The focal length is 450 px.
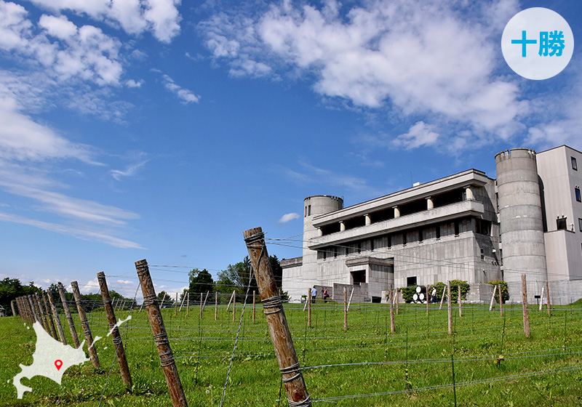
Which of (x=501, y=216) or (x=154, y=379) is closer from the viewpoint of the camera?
(x=154, y=379)

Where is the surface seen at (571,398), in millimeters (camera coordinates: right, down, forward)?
(4192, 2920, 6766)

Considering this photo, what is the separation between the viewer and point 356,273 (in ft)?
194

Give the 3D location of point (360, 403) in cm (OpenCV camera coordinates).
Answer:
(110, 316, 714)

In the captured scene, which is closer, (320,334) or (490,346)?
(490,346)

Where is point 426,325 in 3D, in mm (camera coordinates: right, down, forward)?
(5807, 5216, 19375)

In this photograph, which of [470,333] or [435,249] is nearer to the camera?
[470,333]

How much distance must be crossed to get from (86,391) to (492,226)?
51.4 meters

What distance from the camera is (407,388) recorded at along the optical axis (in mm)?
7898

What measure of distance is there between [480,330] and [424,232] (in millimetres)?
39019

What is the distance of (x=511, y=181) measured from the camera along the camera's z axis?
161 feet

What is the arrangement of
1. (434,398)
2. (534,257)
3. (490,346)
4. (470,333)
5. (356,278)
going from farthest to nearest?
(356,278) > (534,257) > (470,333) > (490,346) > (434,398)

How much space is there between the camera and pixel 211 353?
12.9 metres

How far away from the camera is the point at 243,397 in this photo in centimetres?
778

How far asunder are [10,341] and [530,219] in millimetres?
47089

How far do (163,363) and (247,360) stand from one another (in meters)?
5.49

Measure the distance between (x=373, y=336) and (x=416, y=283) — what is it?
3979 cm

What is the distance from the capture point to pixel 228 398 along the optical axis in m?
7.74

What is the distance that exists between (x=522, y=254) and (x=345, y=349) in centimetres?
4082

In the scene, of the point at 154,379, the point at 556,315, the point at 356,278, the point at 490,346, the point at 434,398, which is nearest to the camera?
the point at 434,398

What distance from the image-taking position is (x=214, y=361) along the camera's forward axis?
38.2 feet

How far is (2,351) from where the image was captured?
47.8 ft

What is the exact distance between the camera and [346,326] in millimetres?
19781
